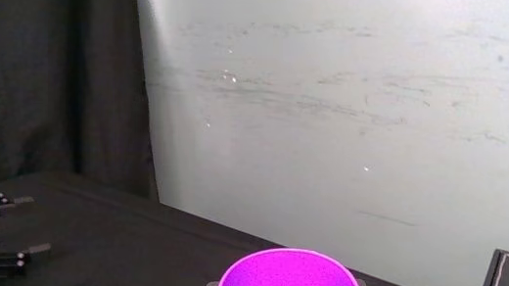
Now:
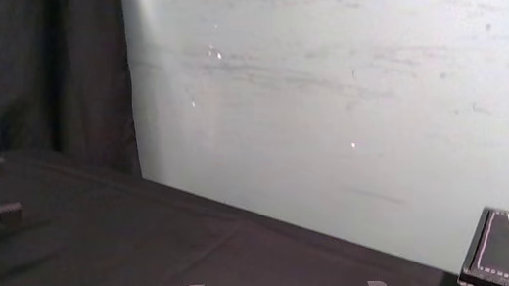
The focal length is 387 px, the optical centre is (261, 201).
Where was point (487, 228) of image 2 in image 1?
[498, 274]
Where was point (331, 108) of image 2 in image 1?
[344, 132]
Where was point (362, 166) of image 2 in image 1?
[375, 190]
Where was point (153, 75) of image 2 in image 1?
[169, 97]
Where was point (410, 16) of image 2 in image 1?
[422, 46]
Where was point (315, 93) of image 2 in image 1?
[328, 118]
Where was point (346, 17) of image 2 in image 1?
[358, 45]
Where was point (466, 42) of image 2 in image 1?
[478, 72]
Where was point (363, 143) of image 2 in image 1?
[376, 167]
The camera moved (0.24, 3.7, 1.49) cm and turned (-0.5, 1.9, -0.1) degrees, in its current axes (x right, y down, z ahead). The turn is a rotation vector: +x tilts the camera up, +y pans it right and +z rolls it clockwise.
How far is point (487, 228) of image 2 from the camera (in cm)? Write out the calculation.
Match in image 1: (498, 274)
Lens distortion: small
Corrected for the turn = (498, 274) rotated by (0.5, -1.9, 0.1) degrees = (480, 270)
Parallax in y = 270 - 228 = 42 px
Pixels from centre = 270 - 201 = 69 px
Depth = (focal length · move down - pixels from centre · move ahead) / parallax = (387 · 3.7 - 69 · 1.49) / 42 = (1431.9 - 102.81) / 42 = 1329.09 / 42 = 31.6 cm
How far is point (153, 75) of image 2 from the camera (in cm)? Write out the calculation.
Match in image 1: (169, 97)
Lens distortion: small
Corrected for the turn = (169, 97) rotated by (0.5, -1.9, 0.1) degrees = (155, 92)
Parallax in y = 92 - 75 = 17 px
Pixels from centre = 92 - 201 = -109 px
Depth = (focal length · move down - pixels from centre · move ahead) / parallax = (387 · 3.7 - (-109) · 1.49) / 17 = (1431.9 - (-162.41)) / 17 = 1594.31 / 17 = 93.8 cm
